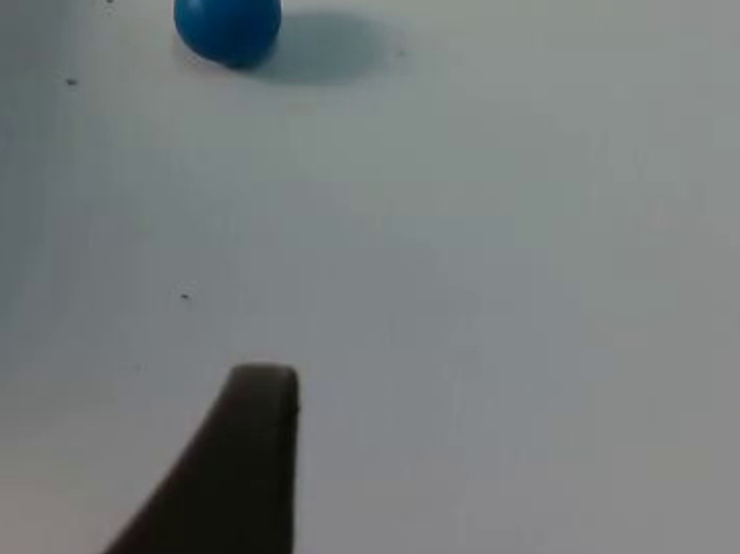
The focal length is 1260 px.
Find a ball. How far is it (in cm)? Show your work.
Location: (228, 11)
Edges: (174, 14), (282, 14)
Apparent span = 282 - 174 = 108 px
True span ≈ 4.3 cm
Distance from the camera = focal length × true span / apparent span = 1260 × 4.3 / 108 = 50.2 cm
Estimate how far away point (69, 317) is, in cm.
44.9
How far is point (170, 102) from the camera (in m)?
0.51
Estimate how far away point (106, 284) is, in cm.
45.7
